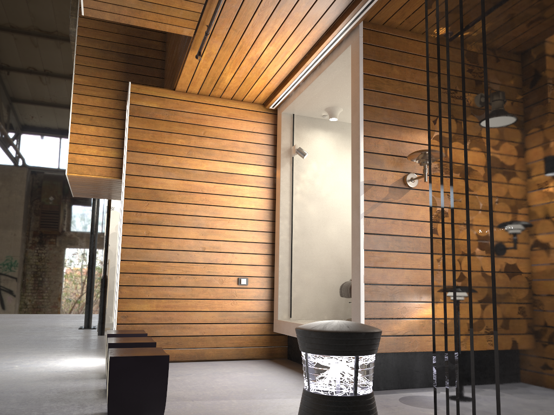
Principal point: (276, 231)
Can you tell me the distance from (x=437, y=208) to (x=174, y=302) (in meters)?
4.28

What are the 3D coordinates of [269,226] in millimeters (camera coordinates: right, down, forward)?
(-94, -63, 5726)

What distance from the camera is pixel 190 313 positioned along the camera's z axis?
530 cm

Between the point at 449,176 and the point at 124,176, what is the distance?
4486 mm

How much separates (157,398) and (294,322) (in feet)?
7.55

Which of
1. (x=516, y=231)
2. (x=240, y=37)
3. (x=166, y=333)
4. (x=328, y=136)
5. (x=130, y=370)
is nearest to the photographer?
(x=516, y=231)

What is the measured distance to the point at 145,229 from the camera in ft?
17.2

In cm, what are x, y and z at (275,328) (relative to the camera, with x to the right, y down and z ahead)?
(-2, 111, 549)

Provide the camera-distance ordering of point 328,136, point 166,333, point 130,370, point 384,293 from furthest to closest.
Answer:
point 328,136 > point 166,333 > point 384,293 > point 130,370

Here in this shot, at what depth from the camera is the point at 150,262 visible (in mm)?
5208

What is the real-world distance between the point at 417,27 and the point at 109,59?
423 cm

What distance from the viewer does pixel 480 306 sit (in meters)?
1.19

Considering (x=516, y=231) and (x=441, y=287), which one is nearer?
(x=516, y=231)

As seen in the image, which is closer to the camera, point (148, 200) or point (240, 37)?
point (240, 37)

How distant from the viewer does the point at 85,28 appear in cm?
641

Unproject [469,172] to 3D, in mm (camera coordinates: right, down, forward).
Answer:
(494, -152, 1230)

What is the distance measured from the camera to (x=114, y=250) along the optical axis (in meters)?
9.00

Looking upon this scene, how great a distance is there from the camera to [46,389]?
3716mm

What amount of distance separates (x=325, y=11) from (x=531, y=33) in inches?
117

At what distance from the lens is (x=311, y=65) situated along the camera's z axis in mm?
4701

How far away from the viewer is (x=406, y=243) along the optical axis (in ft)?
12.9

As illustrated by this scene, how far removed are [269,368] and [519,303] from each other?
4048 millimetres
